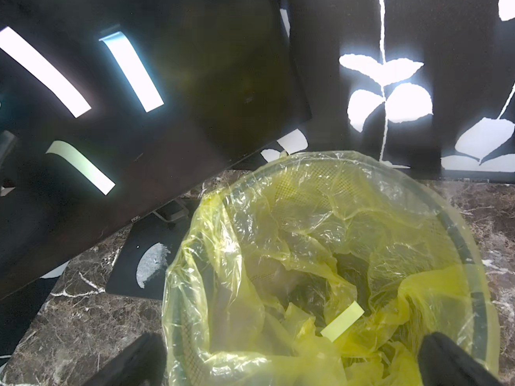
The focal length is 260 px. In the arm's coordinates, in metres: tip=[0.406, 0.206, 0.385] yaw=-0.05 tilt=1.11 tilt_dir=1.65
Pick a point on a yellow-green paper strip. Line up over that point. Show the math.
Yellow-green paper strip: at (61, 148)
Spot straight below the gripper: (343, 381)
Gap right in the picture: about -0.270 m
Gap up in the picture: about 0.192 m
Picture right, in the arm's axes = (cos(yaw), sin(yaw)) = (cos(-0.05), sin(-0.05)) = (0.999, -0.050)
Picture up, in the arm's axes = (-sin(yaw), cos(yaw)) = (0.050, 0.999)
Move = gap right * picture right + gap up * picture up = -0.270 * (0.999, -0.050) + 0.192 * (0.050, 0.999) = (-0.260, 0.205) m
New position = tip + move = (0.406, 0.206) + (-0.260, 0.205) = (0.146, 0.411) m
Length of the move = sqrt((-0.260)^2 + 0.205^2) = 0.331 m
Lined up before the move (within 0.02 m)? 0.331 >= 0.02, so no
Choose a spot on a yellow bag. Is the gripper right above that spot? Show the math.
Yellow bag: at (324, 231)
Spot straight below the gripper: (343, 381)
Gap right in the picture: about -0.008 m
Gap up in the picture: about 0.156 m
Picture right, in the arm's axes = (cos(yaw), sin(yaw)) = (cos(-0.05), sin(-0.05)) = (0.999, -0.050)
Picture up, in the arm's axes = (-sin(yaw), cos(yaw)) = (0.050, 0.999)
Move = gap right * picture right + gap up * picture up = -0.008 * (0.999, -0.050) + 0.156 * (0.050, 0.999) = (0.000, 0.156) m
New position = tip + move = (0.406, 0.206) + (0.000, 0.156) = (0.406, 0.362) m
Length of the move = sqrt(0.000^2 + 0.156^2) = 0.156 m
Lined up (within 0.02 m)? 0.156 >= 0.02, so no
